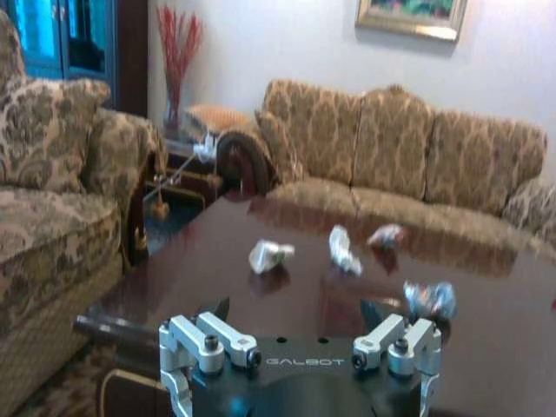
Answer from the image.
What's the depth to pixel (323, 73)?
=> ~231.6 cm
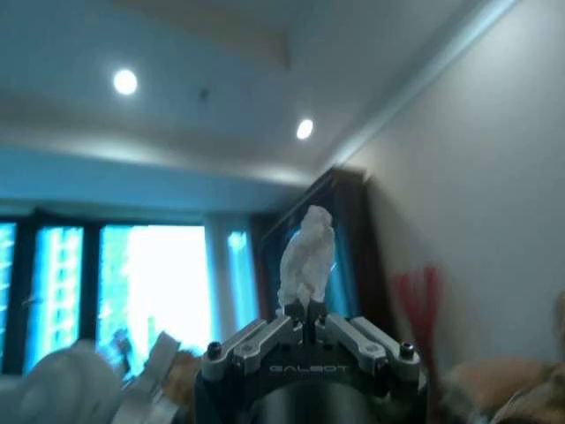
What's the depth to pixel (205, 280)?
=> ~310.6 cm
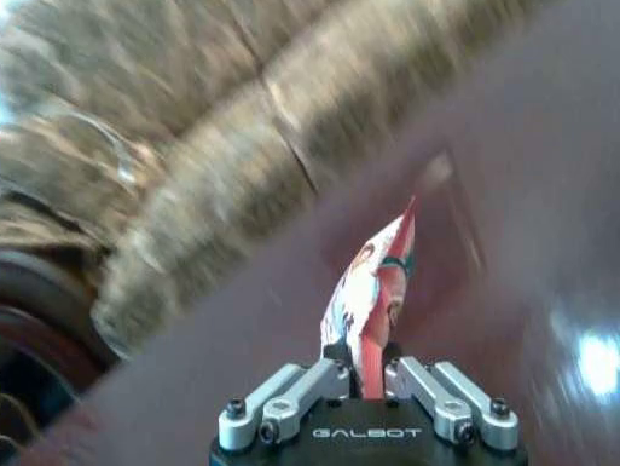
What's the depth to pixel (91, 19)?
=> ~122.7 cm
